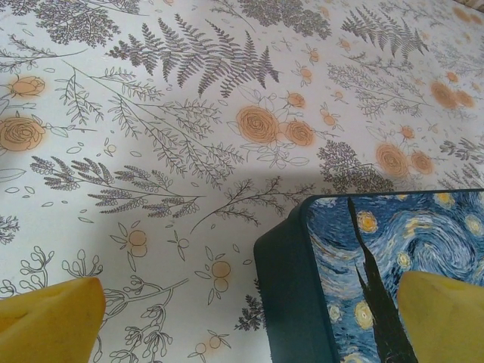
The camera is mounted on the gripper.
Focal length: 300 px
- the floral table cover at pixel [169, 126] lateral position vs fingertips: 6.2 centimeters to the left
- camera depth of the floral table cover at pixel [169, 126]: 23.1 centimeters
